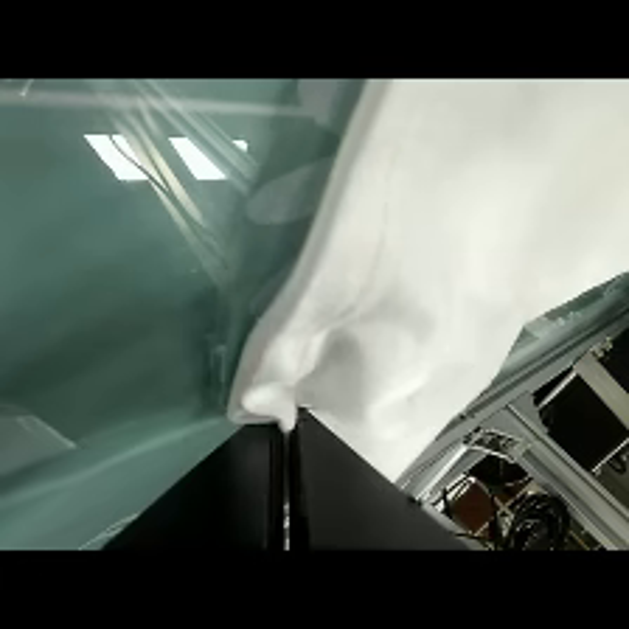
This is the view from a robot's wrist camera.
* **estimated depth of the spot at (x=141, y=108):** 3.4 inches
* **estimated depth of the spot at (x=147, y=285):** 4.4 inches
* **estimated depth of the spot at (x=26, y=116):** 3.0 inches
* **estimated depth of the spot at (x=40, y=108):** 3.0 inches
* **estimated depth of the spot at (x=37, y=138):** 3.1 inches
* **estimated depth of the spot at (x=29, y=214):** 3.4 inches
